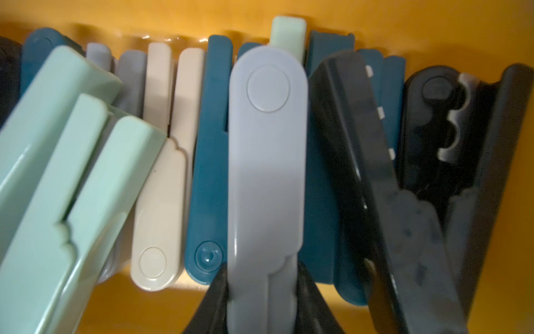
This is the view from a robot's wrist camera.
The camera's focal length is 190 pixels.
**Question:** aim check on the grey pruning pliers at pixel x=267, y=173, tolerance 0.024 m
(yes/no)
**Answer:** No

